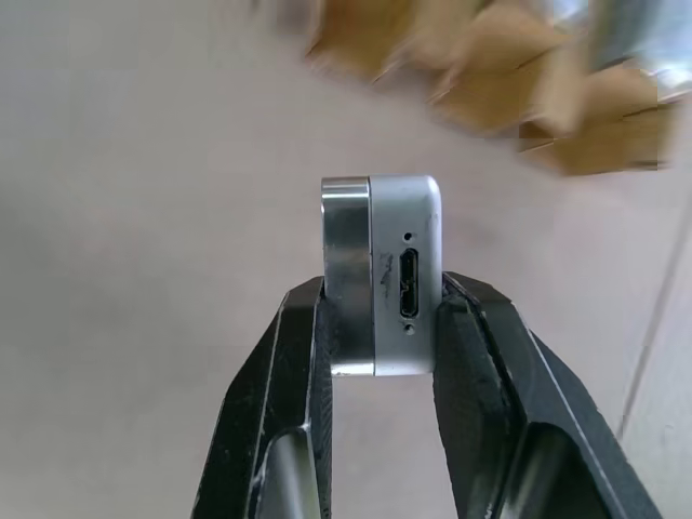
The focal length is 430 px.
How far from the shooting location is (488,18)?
5.36 inches

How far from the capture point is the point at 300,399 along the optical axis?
61 millimetres

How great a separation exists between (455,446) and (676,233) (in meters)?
0.203

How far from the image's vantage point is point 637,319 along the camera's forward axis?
201mm

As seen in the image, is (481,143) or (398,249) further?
(481,143)

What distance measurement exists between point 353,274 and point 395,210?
16 millimetres

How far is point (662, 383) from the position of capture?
205 mm

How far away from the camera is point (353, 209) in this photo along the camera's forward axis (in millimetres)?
87

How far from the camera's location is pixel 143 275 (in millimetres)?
145

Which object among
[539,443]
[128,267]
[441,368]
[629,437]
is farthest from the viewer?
[629,437]

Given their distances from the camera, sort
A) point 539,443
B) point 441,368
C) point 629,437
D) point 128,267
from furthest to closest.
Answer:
point 629,437
point 128,267
point 441,368
point 539,443

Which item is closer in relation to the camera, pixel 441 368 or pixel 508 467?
pixel 508 467

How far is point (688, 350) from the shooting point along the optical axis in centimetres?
20.9

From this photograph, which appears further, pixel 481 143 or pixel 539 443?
pixel 481 143

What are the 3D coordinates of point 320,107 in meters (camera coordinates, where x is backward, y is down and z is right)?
(-0.158, -0.056, -0.007)

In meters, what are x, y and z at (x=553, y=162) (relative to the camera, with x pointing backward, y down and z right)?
(-0.180, -0.040, 0.090)

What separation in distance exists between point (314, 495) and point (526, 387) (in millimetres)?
34

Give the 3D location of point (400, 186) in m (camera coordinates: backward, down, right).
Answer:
(-0.088, -0.015, 0.012)

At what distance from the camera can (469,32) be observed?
0.461 ft

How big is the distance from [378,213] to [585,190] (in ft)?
0.467

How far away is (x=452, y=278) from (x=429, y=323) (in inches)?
0.45

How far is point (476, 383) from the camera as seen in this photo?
0.062 metres

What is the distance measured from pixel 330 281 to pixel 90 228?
0.100m
